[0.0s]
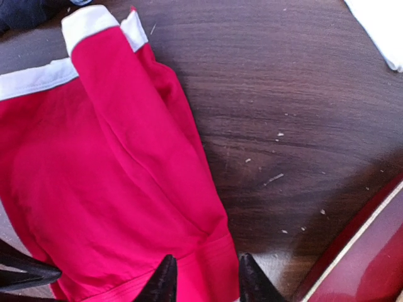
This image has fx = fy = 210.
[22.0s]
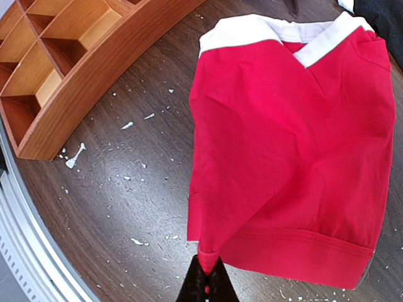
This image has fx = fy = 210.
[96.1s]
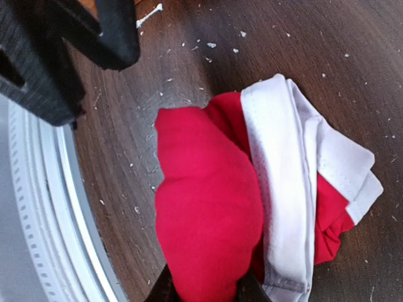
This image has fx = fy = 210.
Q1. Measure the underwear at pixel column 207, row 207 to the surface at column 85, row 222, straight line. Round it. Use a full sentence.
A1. A straight line from the underwear at pixel column 207, row 207 to the surface at column 85, row 222 would be 5 inches long.

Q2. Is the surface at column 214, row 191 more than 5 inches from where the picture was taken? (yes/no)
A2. no

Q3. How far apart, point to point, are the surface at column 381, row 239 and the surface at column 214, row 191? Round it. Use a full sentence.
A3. A straight line from the surface at column 381, row 239 to the surface at column 214, row 191 would be 4 inches long.

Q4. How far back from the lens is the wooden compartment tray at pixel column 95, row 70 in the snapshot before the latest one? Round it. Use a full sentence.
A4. The wooden compartment tray at pixel column 95, row 70 in the snapshot before the latest one sits 6 inches from the camera.

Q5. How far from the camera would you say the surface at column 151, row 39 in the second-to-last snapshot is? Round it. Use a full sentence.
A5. The camera sees the surface at column 151, row 39 in the second-to-last snapshot at a depth of 7 inches.

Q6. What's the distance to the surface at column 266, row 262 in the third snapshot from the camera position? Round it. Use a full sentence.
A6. The distance between the camera and the surface at column 266, row 262 in the third snapshot comes out to 3 inches.

